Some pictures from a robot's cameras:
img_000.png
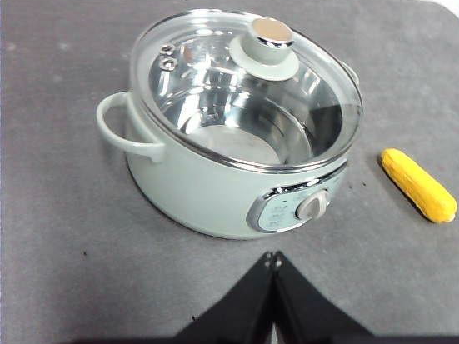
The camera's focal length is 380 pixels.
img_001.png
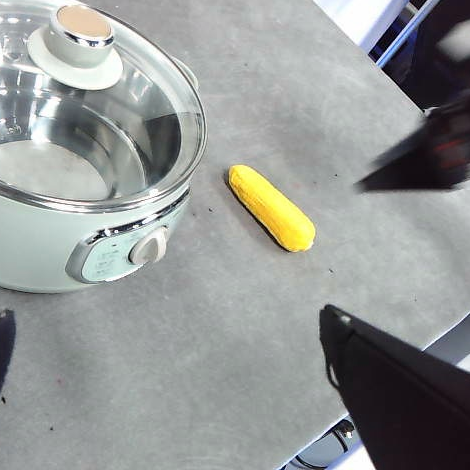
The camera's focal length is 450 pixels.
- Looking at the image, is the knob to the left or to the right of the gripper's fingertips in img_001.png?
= left
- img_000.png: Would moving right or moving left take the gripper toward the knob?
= right
